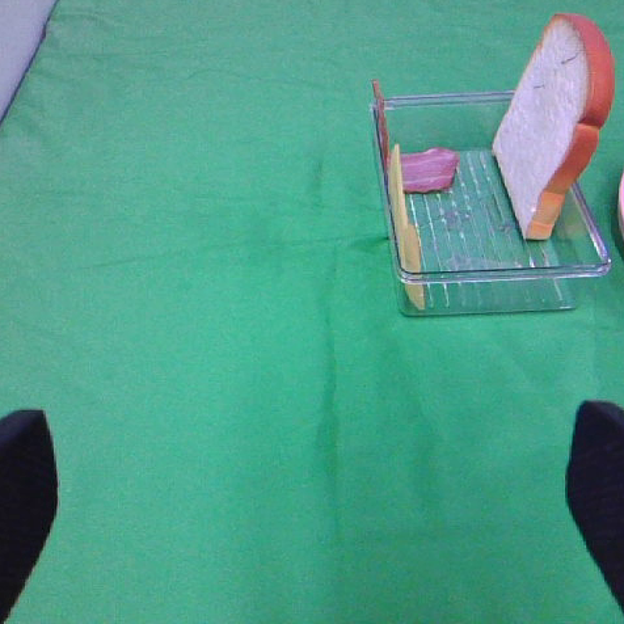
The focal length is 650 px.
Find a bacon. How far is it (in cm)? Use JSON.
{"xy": [431, 168], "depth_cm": 52.4}
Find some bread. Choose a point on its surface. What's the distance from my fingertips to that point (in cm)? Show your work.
Where the fingertips would meet: pixel (310, 450), depth ≈ 12.1 cm
Bread: pixel (547, 133), depth ≈ 44.6 cm
Ahead = object depth − fingertip depth = 44.6 − 12.1 = 32.5 cm
Right of the fingertips ≈ 16.2 cm
Down from the fingertips ≈ -13.3 cm
Total distance = √(ahead² + right² + down²) = √(32.5² + 16.2² + (-13.3)²) = 38.7 cm
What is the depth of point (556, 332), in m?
0.43
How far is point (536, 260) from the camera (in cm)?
46.9
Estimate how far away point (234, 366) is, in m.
0.42
